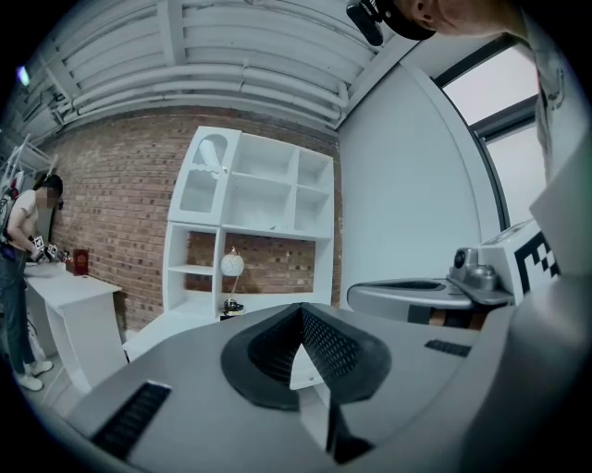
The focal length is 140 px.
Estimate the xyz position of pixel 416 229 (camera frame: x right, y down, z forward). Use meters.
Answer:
(0.717, -0.021, 0.697)

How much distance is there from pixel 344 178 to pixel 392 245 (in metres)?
0.86

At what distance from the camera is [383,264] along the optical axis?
0.89 metres

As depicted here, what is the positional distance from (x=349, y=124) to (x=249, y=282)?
6.325ft

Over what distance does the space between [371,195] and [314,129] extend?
3.455 ft

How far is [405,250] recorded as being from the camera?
2.466 feet

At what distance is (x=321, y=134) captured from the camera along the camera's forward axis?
4.709 feet

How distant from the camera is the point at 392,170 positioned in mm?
865

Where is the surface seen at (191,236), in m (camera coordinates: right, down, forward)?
(-0.777, 0.028, 0.881)

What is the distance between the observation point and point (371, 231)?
3.350 feet

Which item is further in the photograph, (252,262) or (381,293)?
(252,262)

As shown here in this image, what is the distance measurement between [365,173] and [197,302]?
1639 mm

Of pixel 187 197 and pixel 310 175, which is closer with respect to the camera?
pixel 187 197

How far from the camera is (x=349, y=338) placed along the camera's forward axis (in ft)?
0.19

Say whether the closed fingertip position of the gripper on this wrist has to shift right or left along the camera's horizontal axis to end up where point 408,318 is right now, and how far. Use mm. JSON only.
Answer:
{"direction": "right", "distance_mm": 73}

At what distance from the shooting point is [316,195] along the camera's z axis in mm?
1006

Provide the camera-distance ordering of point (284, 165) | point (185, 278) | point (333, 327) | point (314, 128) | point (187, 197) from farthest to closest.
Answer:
point (314, 128) → point (284, 165) → point (185, 278) → point (187, 197) → point (333, 327)

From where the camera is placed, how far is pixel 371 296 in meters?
0.10

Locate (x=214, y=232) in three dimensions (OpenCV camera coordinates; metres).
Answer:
(-0.548, -0.005, 0.833)

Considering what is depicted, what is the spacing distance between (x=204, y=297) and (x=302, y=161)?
125.1 cm

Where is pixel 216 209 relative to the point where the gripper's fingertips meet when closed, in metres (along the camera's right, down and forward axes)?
(-0.442, -0.182, 0.572)

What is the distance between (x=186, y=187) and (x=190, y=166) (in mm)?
128

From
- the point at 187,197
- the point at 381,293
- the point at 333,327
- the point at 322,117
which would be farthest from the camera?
the point at 322,117

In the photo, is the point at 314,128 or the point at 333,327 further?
the point at 314,128

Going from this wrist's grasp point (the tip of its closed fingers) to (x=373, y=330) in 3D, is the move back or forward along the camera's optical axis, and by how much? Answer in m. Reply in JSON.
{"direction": "back", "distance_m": 0.049}

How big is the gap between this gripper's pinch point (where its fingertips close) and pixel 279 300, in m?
0.98

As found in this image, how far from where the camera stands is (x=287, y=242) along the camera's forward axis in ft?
3.71
